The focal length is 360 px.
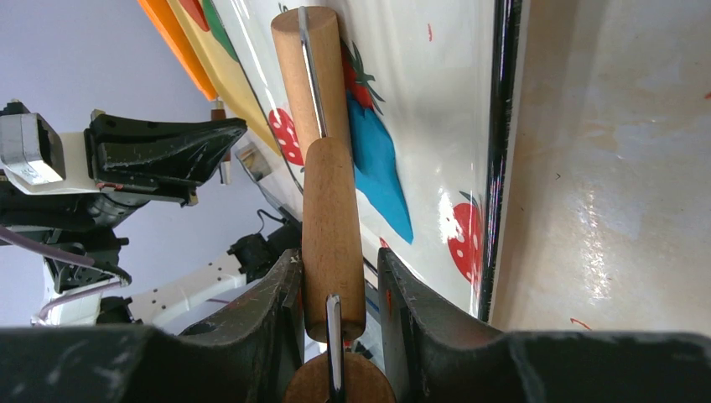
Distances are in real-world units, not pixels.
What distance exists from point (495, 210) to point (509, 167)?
21 millimetres

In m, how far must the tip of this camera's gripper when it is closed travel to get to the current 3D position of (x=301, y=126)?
0.076

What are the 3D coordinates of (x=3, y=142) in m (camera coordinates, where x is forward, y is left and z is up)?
(0.247, 0.242, 0.042)

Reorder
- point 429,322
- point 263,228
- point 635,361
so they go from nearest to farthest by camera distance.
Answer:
point 635,361, point 429,322, point 263,228

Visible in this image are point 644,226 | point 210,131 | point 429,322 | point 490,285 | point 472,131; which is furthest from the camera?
point 210,131

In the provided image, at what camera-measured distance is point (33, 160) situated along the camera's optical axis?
0.252m

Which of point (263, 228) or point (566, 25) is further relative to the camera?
point (263, 228)

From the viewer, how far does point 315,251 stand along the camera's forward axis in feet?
0.427

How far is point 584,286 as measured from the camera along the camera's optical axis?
0.132m

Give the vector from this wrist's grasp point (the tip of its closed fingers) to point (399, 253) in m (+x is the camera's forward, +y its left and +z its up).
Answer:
(0.146, -0.039, -0.019)

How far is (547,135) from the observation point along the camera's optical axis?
0.353 feet

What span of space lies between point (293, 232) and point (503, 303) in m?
0.598

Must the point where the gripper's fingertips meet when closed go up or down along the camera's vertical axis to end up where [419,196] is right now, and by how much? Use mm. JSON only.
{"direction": "up", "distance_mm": 25}

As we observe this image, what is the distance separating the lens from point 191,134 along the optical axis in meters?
0.331

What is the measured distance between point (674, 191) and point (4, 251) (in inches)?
42.69

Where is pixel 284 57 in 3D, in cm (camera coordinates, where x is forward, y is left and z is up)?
(16.4, 3.2, 6.6)

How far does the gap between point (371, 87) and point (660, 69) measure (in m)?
0.120

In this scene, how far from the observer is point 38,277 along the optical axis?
813 millimetres

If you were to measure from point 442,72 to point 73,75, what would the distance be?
0.925 metres

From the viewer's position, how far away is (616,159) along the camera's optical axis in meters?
0.094

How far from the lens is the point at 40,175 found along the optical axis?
0.267m

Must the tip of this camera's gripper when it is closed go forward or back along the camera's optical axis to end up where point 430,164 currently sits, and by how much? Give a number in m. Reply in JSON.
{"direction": "forward", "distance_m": 0.024}

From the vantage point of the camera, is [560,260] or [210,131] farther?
[210,131]

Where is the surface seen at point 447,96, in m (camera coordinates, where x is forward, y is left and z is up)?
(0.135, -0.034, 0.040)

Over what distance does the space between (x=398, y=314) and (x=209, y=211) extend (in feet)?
3.258

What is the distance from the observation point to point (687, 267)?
0.097 m

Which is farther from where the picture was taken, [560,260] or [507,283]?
[507,283]
